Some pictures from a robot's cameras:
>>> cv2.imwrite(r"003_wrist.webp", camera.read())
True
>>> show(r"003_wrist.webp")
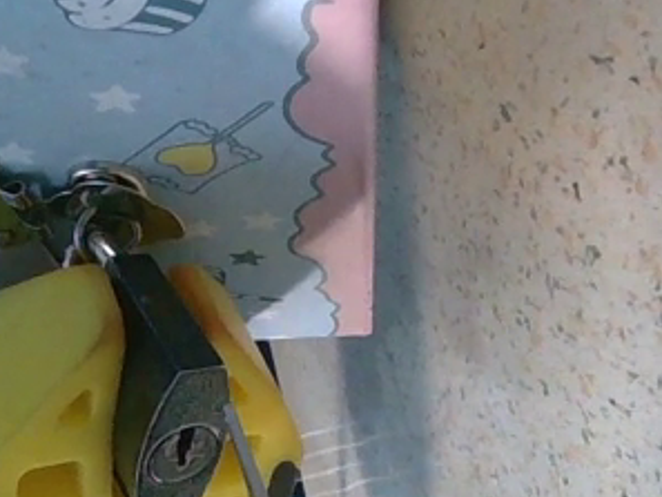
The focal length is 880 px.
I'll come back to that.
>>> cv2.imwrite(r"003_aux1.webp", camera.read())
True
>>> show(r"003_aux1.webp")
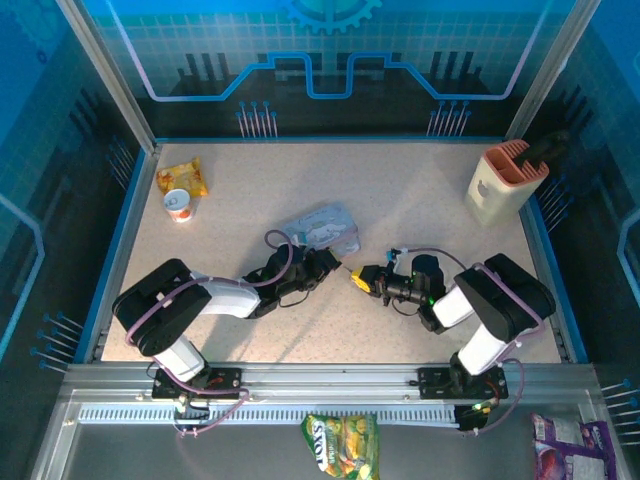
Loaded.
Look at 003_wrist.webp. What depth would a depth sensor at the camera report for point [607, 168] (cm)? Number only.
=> 15.0
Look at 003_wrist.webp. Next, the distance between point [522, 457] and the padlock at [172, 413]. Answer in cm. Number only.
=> 12.5
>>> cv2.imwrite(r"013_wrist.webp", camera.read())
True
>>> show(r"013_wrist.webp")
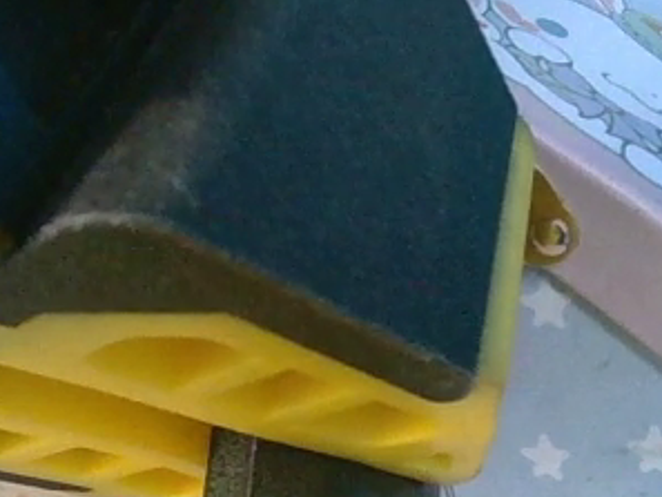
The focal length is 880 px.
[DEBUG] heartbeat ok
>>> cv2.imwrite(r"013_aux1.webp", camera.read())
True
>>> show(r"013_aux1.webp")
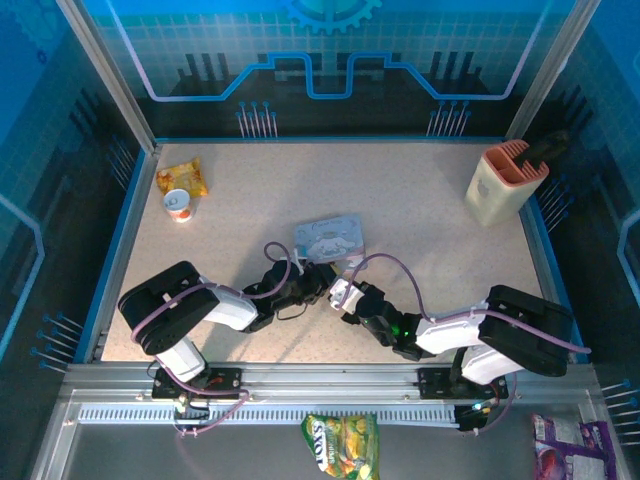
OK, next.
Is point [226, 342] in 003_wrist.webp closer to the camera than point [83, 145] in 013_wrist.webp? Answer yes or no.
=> No
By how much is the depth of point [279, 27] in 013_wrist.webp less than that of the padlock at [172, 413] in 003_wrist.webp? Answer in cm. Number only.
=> 5.4
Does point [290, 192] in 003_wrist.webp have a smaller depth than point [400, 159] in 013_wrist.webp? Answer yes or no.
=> No
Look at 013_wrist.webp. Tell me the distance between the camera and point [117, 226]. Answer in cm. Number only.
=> 4.7
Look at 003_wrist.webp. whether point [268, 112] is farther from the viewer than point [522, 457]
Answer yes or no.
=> No
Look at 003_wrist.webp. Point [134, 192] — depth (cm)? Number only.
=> 13.4
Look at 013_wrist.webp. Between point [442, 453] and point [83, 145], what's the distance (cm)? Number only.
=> 4.9
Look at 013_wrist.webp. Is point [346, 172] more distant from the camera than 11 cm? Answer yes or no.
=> No
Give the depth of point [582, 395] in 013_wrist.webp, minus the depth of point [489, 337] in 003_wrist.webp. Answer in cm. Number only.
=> -10.0
